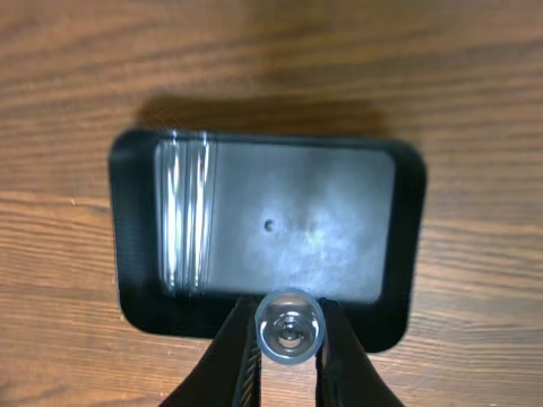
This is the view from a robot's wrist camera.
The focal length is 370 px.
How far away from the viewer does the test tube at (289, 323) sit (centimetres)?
Close to 8.5 cm.
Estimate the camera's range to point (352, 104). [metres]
Looks like 0.236 m.
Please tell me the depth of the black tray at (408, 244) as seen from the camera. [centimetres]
I'd say 22.5 cm.
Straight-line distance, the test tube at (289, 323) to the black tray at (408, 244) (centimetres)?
16.2 cm
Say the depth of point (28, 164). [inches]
Depth: 10.8 in.
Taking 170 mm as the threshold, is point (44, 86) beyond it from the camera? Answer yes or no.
yes
